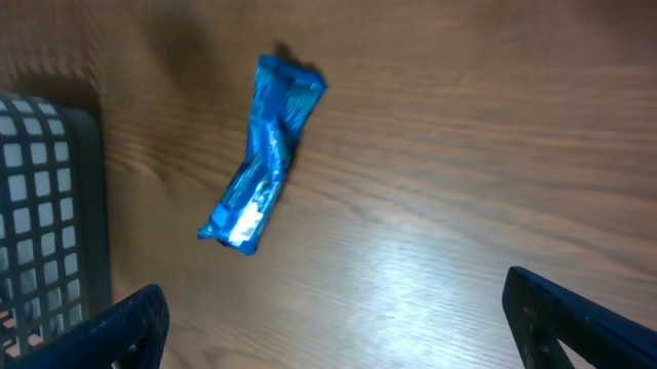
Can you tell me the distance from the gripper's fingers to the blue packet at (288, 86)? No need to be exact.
21 centimeters.
